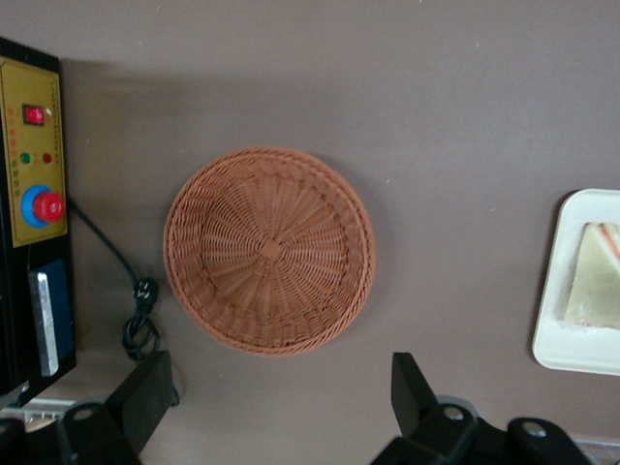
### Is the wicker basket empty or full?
Empty

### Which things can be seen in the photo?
A wicker basket, a control box with buttons, a black cable, a white tray with a pale item on it, and black gripper parts.

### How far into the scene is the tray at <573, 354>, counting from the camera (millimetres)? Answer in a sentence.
I'd estimate 550 millimetres.

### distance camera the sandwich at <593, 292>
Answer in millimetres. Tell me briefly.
528 millimetres, roughly.

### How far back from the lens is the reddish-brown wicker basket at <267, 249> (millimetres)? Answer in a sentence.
Its depth is about 548 millimetres.

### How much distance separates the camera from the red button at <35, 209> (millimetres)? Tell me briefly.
Around 492 millimetres.

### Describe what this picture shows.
A view from above of a grey surface with a round woven basket in the middle, a black and yellow control box with a cable on the left, a white tray holding a pale flat item on the right, and black gripper parts along the bottom.

